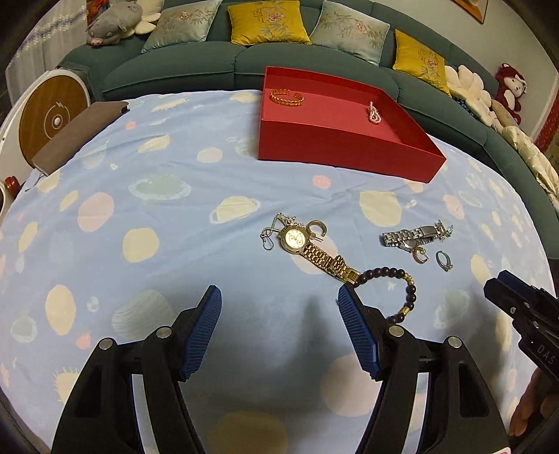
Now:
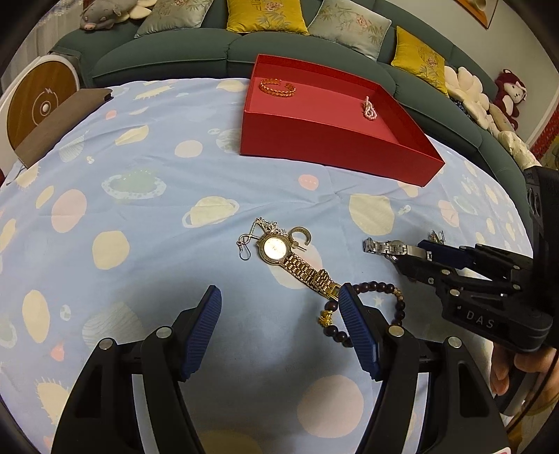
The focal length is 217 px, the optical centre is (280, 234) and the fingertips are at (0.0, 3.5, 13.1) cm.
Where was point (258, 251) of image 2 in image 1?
[280, 241]
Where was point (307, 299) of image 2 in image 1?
[325, 283]
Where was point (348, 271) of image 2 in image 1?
[362, 258]
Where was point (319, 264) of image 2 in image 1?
[335, 252]
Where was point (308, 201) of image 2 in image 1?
[322, 198]
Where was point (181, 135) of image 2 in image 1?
[201, 143]
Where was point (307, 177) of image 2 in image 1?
[320, 178]
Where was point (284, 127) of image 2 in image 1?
[297, 133]
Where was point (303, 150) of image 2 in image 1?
[315, 154]
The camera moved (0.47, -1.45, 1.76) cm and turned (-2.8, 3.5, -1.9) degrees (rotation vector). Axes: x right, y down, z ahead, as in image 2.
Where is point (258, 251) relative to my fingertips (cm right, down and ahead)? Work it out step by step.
Same point in image 1: (280, 241)
Lens distortion: small
With the camera's turn undone = (280, 241) rotated by (2.8, -3.5, 1.9) degrees = (267, 230)
Parallax in y = 230 - 251 = -21 px
Pixels from centre = 230 - 234 = -4 px
Depth = (focal length * move down - pixels from centre * move ahead) / parallax = (217 * (-1.45) - (-4) * 1.76) / (-21) = (-314.65 - (-7.04)) / (-21) = -307.61 / (-21) = 14.6 cm
Right of the camera = (x - centre x) * depth / focal length = (258 - 280) * 14.6 / 217 = -1.5 cm
Down from the camera = (y - centre y) * depth / focal length = (251 - 234) * 14.6 / 217 = 1.1 cm
Offset = (right, down, depth) - fingertips = (-1.5, 1.1, 14.6) - (0.0, 3.5, 13.1) = (-1.5, -2.4, 1.5) cm
Between the fingers? no
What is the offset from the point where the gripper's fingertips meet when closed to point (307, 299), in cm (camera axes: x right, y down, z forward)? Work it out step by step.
Same point in image 1: (325, 283)
Lens distortion: small
With the camera's turn undone = (325, 283) rotated by (2.8, -3.5, 1.9) degrees = (310, 273)
Parallax in y = 273 - 299 = -26 px
Pixels from centre = 273 - 234 = 39 px
Depth = (focal length * move down - pixels from centre * move ahead) / parallax = (217 * (-1.45) - 39 * 1.76) / (-26) = (-314.65 - 68.64) / (-26) = -383.29 / (-26) = 14.7 cm
Right of the camera ≈ 1.9 cm
Down from the camera ≈ 4.6 cm
Offset = (right, down, depth) - fingertips = (1.9, 4.6, 14.7) - (0.0, 3.5, 13.1) = (1.9, 1.1, 1.6) cm
Between the fingers? maybe
